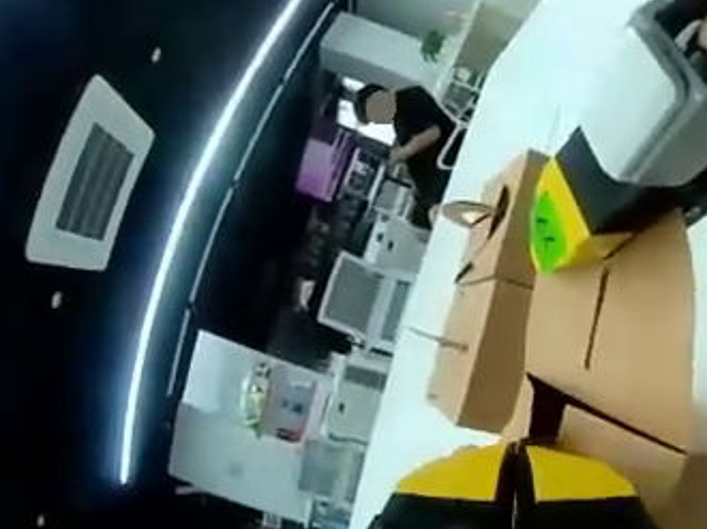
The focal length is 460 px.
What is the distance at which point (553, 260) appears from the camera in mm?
120

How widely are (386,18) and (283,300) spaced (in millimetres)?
4267

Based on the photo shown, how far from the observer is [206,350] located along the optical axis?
163.17 inches

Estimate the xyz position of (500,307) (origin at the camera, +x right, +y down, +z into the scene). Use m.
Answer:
(0.088, 0.027, 0.264)

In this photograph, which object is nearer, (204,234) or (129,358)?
(129,358)

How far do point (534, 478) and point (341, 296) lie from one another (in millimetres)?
2594

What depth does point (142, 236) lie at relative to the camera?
3195 millimetres

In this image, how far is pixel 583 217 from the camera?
10.1 cm

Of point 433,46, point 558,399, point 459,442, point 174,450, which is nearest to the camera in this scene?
point 558,399

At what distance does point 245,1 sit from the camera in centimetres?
315.6

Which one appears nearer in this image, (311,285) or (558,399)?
(558,399)

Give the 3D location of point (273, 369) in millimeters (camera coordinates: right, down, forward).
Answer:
(-770, 936, 4044)

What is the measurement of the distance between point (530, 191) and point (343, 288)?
95.40 inches

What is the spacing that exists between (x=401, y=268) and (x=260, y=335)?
2.69 m

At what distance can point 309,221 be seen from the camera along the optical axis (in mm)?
5572

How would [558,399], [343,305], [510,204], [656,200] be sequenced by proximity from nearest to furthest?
[656,200], [558,399], [510,204], [343,305]

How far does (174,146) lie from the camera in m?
3.21

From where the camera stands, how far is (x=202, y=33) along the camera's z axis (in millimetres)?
2845

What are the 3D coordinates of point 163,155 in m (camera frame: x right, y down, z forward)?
(-1.461, -0.752, 3.105)

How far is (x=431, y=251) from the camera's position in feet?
3.23

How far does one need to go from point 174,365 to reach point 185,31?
3563 mm

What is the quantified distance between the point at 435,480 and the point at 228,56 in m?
3.87

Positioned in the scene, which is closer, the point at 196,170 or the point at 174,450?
the point at 196,170
